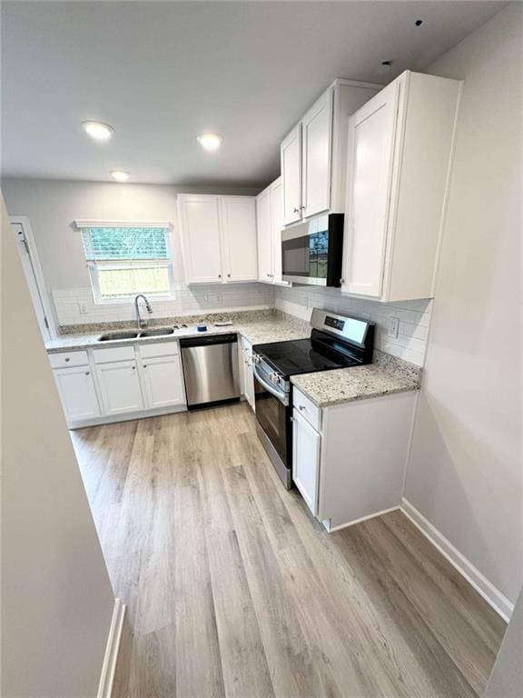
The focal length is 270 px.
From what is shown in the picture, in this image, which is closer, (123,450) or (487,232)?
(487,232)

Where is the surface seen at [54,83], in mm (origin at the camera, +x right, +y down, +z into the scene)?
(-1021, -1307, 1344)

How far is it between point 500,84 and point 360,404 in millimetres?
1464

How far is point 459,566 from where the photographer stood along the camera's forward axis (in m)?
1.46

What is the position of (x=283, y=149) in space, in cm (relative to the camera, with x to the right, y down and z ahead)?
(17, -149, 204)

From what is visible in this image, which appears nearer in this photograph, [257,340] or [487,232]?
[487,232]

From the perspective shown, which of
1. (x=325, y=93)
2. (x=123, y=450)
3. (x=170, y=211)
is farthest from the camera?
(x=170, y=211)

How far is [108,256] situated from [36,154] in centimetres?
109

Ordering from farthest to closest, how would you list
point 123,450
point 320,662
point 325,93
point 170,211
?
point 170,211 > point 123,450 > point 325,93 > point 320,662

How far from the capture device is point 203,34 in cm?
110

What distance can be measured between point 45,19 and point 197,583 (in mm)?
2533

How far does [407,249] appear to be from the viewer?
1.34 m

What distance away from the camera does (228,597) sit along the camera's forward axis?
1.38 metres

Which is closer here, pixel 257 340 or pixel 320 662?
pixel 320 662

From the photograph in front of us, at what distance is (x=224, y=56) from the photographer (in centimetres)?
123

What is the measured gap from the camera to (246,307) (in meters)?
3.64

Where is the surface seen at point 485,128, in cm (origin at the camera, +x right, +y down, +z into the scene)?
(93, -91, 113)

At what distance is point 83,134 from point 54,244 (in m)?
1.50

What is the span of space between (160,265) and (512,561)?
3.68 metres

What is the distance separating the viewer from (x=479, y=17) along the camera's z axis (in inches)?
41.6

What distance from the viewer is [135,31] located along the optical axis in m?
1.08

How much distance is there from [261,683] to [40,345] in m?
1.53

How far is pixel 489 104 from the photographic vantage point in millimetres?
1109
